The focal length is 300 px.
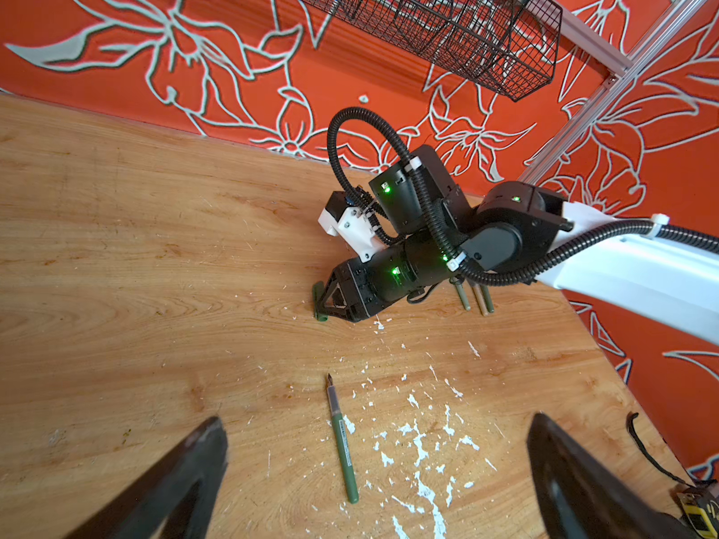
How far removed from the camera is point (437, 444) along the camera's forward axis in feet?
1.262

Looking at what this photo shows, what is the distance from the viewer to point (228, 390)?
0.330 m

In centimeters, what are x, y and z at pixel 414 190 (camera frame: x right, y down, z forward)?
(5.0, -6.8, 27.4)

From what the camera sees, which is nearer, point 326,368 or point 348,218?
point 348,218

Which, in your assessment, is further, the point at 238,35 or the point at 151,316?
the point at 238,35

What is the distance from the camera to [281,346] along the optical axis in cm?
37.9

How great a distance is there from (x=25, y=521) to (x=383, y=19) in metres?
0.641

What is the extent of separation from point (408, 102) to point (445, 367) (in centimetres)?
49.1

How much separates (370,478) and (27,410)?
31.3 cm

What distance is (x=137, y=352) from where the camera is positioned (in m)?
0.318

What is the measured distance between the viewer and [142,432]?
0.934 ft

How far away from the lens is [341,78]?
548 mm

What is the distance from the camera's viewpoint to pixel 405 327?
0.472 metres

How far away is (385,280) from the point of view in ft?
1.105

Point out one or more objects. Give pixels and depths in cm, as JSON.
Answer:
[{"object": "green cap", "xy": [321, 316], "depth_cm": 41.8}]

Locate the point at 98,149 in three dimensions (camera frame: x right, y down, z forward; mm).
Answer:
(-373, -162, 441)

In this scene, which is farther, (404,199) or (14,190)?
(14,190)

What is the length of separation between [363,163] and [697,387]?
2.656 ft
